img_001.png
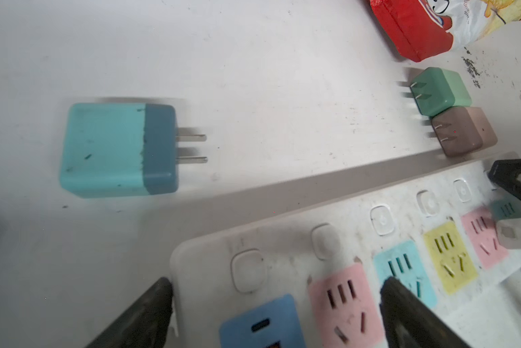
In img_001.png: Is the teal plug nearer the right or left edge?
right

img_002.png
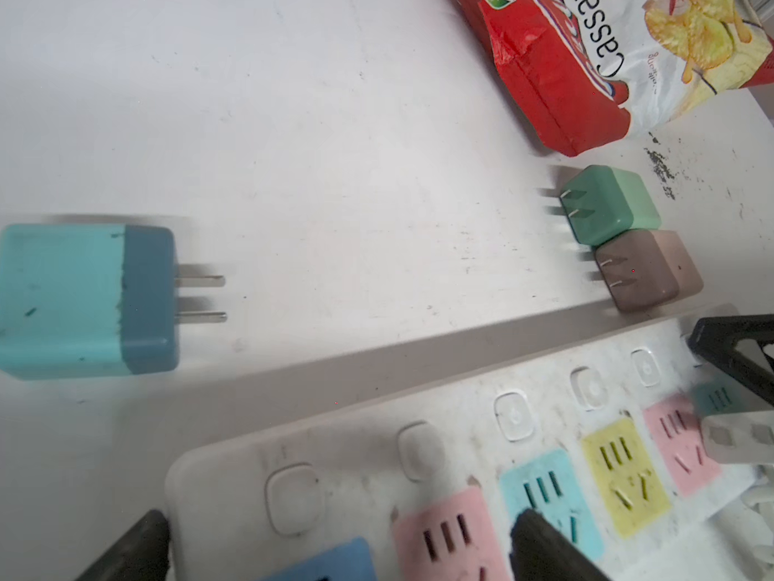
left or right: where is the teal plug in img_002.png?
right

